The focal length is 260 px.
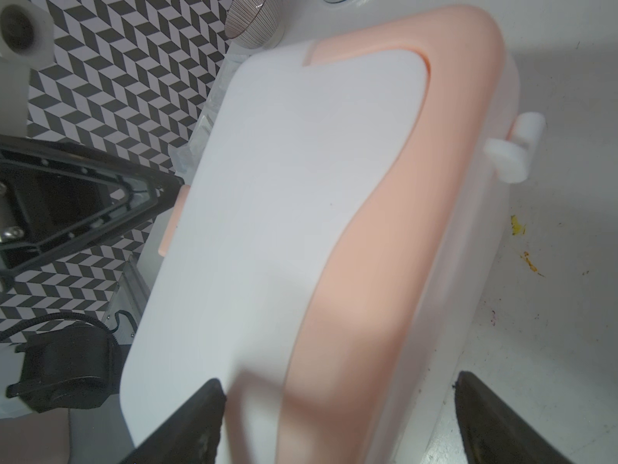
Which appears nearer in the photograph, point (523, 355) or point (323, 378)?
point (323, 378)

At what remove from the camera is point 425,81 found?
80 millimetres

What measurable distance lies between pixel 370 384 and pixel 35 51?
252 millimetres

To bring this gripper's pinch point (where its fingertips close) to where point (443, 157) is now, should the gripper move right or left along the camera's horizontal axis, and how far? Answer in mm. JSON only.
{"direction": "right", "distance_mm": 33}

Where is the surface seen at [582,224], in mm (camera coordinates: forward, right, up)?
(162, 180, 5)

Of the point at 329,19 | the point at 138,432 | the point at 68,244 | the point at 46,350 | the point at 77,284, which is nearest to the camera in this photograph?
the point at 138,432

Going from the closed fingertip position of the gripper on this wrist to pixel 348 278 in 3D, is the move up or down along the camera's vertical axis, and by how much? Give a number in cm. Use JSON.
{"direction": "up", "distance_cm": 4.1}

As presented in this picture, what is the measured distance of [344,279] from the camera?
77 mm

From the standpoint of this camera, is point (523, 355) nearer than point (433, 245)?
No

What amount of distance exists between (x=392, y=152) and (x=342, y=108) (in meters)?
0.029

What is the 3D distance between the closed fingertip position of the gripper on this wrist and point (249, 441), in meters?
0.029

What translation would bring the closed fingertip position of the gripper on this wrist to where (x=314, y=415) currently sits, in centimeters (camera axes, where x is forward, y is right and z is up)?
(-1.9, -0.3, 0.4)

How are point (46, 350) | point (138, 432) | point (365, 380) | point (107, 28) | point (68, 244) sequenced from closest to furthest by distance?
point (365, 380) → point (138, 432) → point (68, 244) → point (46, 350) → point (107, 28)

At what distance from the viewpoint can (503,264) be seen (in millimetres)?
180

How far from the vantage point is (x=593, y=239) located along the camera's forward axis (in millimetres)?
156

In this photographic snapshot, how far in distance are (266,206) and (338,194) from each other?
0.115 ft

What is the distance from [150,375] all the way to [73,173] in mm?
108

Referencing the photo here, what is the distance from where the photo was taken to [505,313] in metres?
0.172

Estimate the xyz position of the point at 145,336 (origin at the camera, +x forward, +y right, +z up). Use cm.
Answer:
(14.7, -9.1, -5.5)

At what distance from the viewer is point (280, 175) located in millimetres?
108

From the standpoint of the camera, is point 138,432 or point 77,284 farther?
point 77,284

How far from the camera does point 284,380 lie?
0.082 m

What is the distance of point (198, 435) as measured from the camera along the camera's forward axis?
0.265ft

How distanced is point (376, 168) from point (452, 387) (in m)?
0.178

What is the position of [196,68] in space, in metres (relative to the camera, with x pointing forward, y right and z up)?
(0.563, -0.233, 0.317)

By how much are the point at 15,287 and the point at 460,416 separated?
71.7cm

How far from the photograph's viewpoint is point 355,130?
9.0 centimetres
